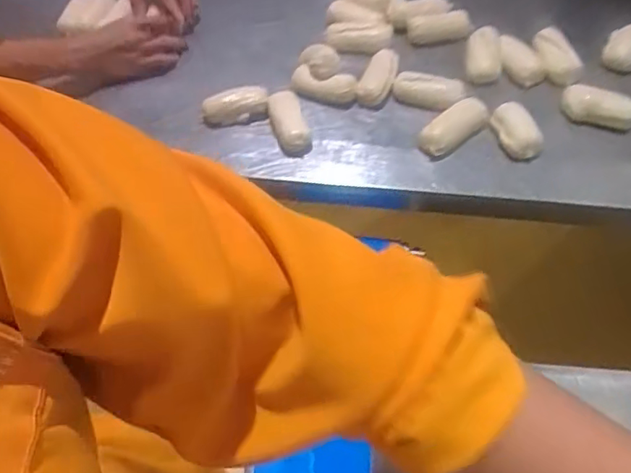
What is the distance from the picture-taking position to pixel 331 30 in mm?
783

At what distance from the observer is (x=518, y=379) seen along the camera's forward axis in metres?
0.235

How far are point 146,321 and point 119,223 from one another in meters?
0.042

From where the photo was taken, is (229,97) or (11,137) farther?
(229,97)

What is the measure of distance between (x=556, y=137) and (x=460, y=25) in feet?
0.750

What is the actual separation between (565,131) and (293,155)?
1.135ft

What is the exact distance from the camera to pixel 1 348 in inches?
7.85

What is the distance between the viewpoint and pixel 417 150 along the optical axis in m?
0.672

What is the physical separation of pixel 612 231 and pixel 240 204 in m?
0.566

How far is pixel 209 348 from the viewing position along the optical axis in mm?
226

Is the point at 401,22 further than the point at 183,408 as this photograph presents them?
Yes

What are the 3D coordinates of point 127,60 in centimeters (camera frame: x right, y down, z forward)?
(-27.5, -25.8, 78.3)

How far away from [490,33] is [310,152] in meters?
0.292

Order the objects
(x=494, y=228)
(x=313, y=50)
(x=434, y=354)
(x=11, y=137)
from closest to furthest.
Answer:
(x=11, y=137), (x=434, y=354), (x=494, y=228), (x=313, y=50)

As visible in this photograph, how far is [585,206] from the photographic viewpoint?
2.134 feet

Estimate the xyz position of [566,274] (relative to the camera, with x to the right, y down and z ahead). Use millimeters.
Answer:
(322, 49, 714)

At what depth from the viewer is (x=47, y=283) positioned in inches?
7.72

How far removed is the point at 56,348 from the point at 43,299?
0.036 metres

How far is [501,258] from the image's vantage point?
71.5cm

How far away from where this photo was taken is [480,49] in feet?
2.419

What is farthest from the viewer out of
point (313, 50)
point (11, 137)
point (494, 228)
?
point (313, 50)

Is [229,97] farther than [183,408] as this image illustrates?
Yes

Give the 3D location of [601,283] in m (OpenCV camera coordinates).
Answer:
(0.365, 0.060, 0.711)
